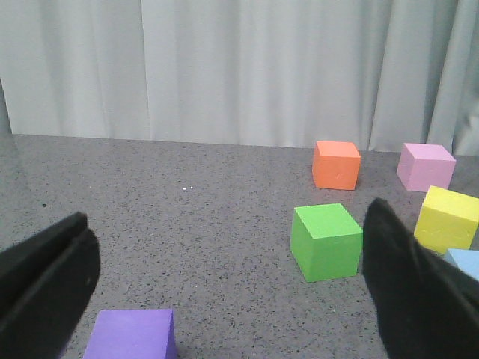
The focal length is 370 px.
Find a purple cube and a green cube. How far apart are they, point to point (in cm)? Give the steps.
Purple cube: at (125, 334), depth ≈ 28.2 cm
Green cube: at (326, 235), depth ≈ 39.3 cm
Difference across the image ≈ 18.8 cm
Depth difference = 39.3 − 28.2 = 11.1 cm
Distance = √(difference across the image² + depth difference²) = √(18.8² + 11.1²) = 21.8 cm
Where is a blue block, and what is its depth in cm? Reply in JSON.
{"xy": [465, 259], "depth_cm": 36.9}
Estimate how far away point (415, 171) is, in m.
0.588
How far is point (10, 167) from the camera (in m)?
0.639
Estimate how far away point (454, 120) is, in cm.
70.3
